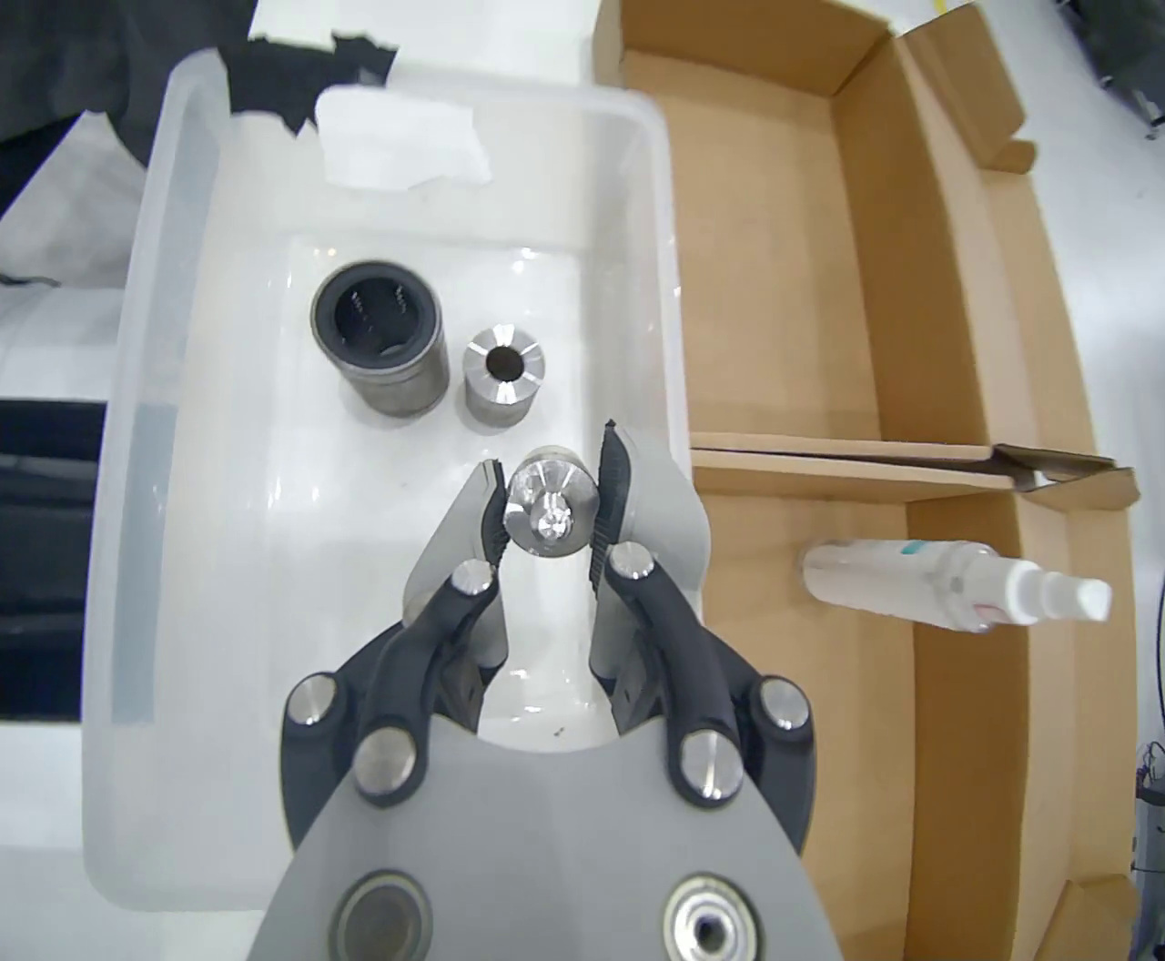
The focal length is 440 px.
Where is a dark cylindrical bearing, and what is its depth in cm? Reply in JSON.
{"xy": [374, 315], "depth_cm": 20.6}
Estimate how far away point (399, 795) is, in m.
0.05
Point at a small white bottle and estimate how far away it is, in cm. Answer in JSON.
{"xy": [957, 585], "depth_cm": 17.9}
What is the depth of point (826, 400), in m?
0.29
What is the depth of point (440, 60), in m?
0.28
